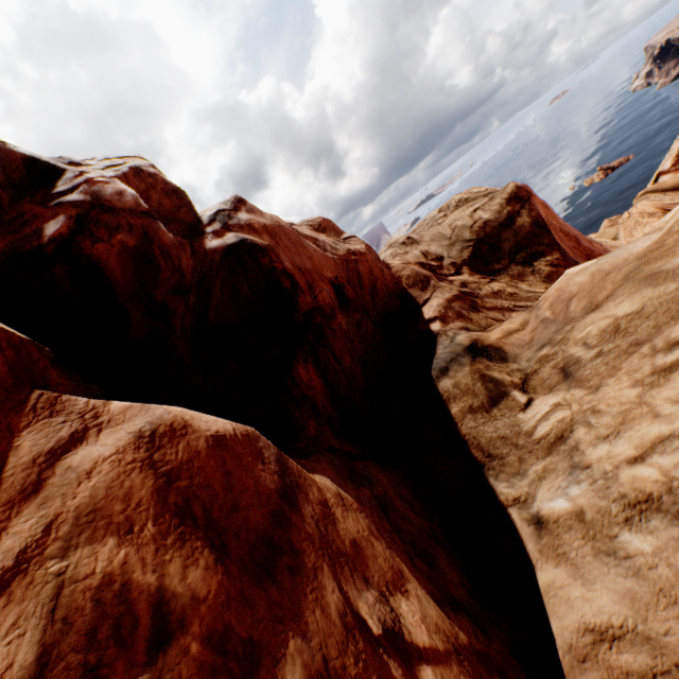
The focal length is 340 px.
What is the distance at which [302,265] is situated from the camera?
28.8 ft

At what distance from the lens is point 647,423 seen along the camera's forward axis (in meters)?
4.08

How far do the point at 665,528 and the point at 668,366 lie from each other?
6.37 feet

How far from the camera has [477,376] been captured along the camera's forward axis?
7176 mm

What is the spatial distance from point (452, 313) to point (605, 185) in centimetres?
9768

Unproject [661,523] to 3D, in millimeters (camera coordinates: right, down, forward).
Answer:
(3284, 1878, 3463)

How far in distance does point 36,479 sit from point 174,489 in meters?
1.02

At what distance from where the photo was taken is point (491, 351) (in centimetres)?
782

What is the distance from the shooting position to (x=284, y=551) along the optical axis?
2.98 meters

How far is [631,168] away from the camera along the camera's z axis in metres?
77.4

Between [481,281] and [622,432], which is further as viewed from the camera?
[481,281]

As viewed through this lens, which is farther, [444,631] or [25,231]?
[25,231]

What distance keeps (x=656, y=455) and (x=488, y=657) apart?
113 inches

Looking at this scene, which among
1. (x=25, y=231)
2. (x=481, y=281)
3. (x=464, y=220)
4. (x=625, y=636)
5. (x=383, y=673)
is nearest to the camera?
(x=383, y=673)

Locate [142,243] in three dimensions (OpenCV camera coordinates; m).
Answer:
(-3.59, -1.75, 6.19)

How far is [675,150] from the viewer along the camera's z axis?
57.3 metres

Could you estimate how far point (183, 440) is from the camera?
10.3ft

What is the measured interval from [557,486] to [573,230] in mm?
15365

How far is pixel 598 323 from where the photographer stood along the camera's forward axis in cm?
585

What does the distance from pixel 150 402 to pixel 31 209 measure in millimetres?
3713

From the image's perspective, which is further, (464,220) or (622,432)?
(464,220)

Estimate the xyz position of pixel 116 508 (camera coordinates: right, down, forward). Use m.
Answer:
(-1.66, 1.26, 2.53)

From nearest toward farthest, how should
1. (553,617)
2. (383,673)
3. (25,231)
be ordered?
(383,673), (553,617), (25,231)
